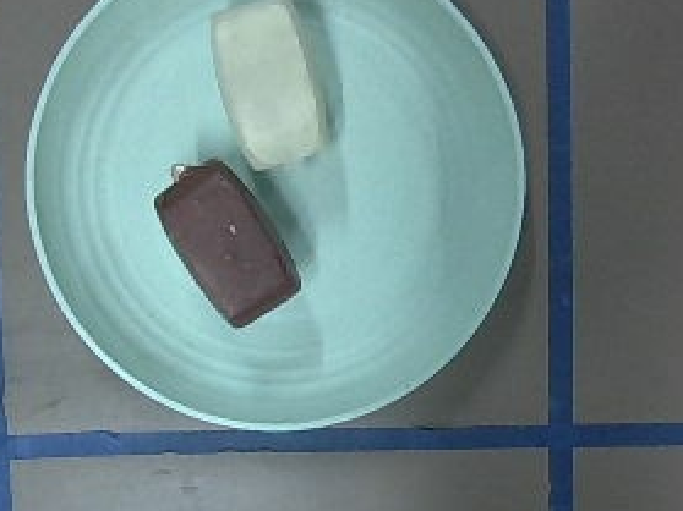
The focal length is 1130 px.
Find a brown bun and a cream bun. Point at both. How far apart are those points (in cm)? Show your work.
Brown bun: at (226, 240), depth ≈ 43.3 cm
Cream bun: at (270, 84), depth ≈ 42.8 cm
Offset across the image ≈ 6.1 cm
Depth offset = 43.3 - 42.8 = 0.5 cm
Straight-line distance = √(offset across the image² + depth offset²) = √(6.1² + 0.5²) = 6.1 cm
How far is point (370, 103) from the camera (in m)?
0.47
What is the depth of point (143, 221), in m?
0.47
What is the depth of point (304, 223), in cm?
47.3
